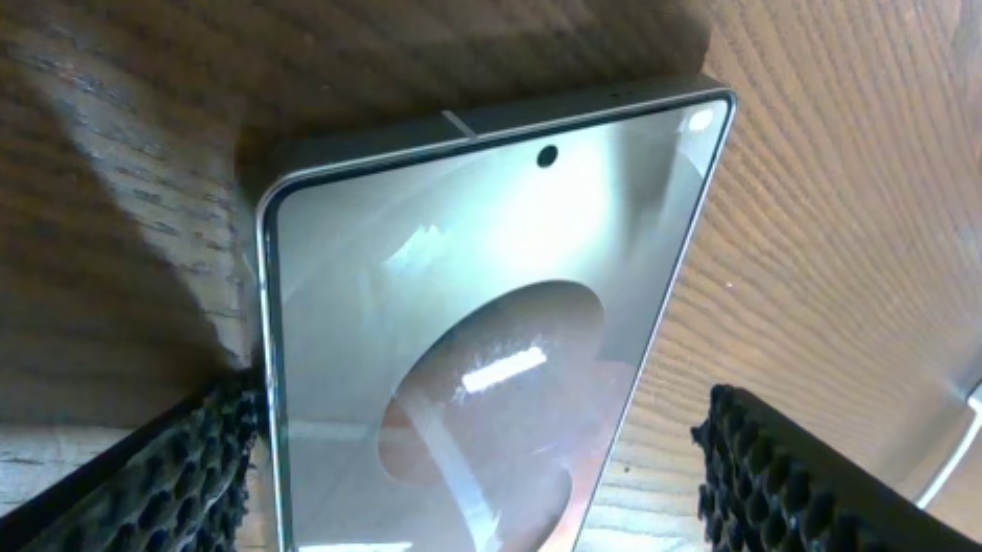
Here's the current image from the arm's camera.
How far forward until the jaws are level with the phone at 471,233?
0.9 cm
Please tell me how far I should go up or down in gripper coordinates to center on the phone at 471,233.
2.5 cm up
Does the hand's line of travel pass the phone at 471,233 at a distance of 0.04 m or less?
yes
